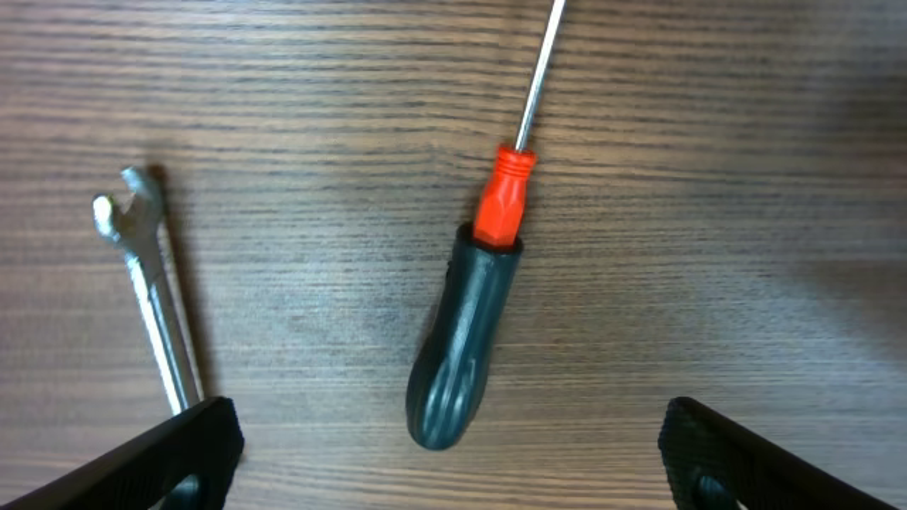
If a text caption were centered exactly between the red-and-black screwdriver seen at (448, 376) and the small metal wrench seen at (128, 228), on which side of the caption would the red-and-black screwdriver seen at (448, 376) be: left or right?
right

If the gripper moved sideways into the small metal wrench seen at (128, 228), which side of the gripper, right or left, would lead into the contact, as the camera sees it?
left

